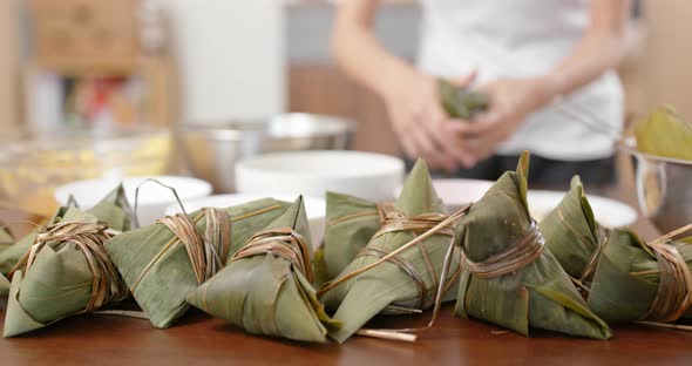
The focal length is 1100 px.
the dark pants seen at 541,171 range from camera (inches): 69.7
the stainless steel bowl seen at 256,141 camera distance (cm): 135.3
